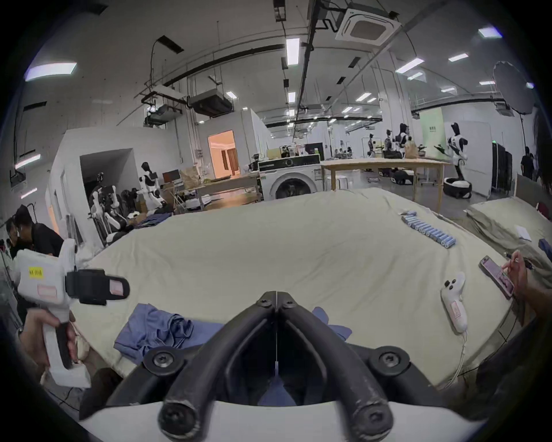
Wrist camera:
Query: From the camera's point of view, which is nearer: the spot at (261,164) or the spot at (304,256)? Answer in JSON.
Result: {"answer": "spot at (304,256)"}
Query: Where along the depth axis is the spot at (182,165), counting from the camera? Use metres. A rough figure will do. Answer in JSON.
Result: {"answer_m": 5.5}
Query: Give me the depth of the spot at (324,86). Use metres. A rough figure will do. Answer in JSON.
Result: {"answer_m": 6.3}
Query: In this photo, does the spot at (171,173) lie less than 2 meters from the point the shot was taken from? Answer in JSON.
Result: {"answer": false}
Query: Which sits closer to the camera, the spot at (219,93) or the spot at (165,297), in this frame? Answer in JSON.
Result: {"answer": "spot at (165,297)"}
